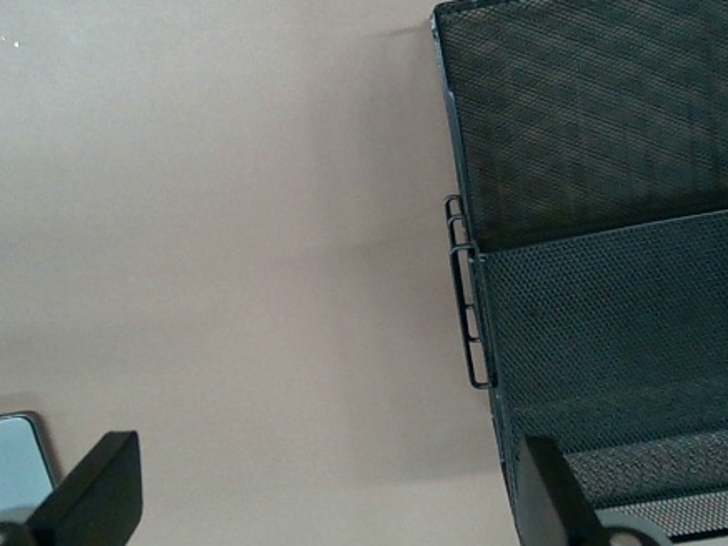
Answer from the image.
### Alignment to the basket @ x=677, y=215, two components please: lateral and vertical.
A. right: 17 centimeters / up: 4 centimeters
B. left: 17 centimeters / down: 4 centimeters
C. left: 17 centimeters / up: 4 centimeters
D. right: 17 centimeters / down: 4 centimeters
A

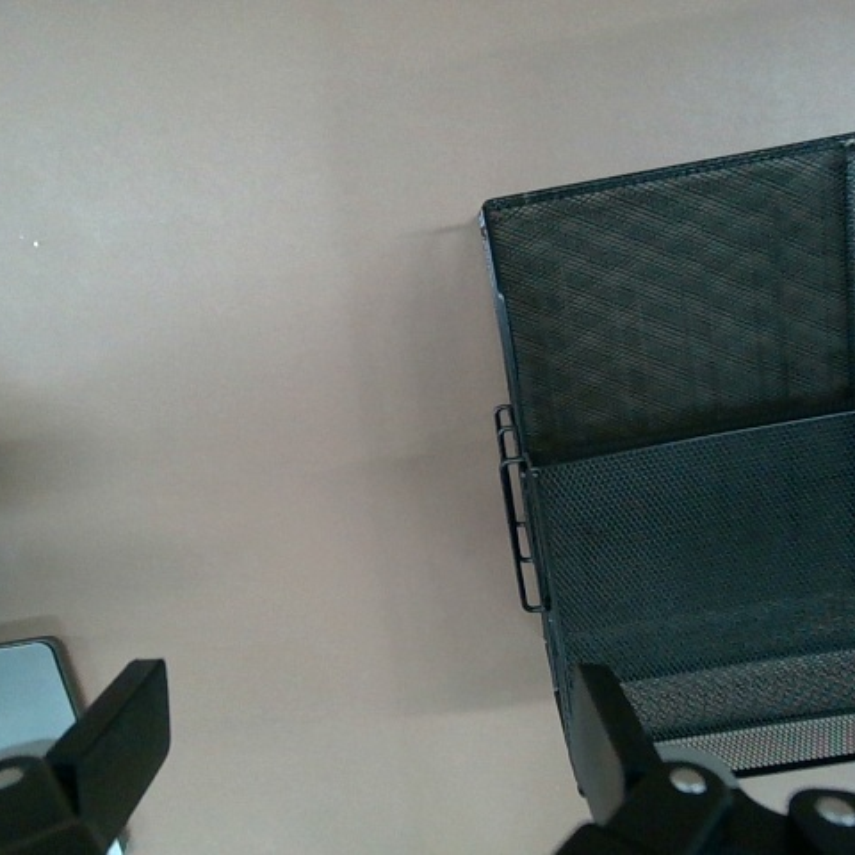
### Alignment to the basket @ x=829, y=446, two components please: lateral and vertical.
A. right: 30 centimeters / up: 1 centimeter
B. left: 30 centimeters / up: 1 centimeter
A

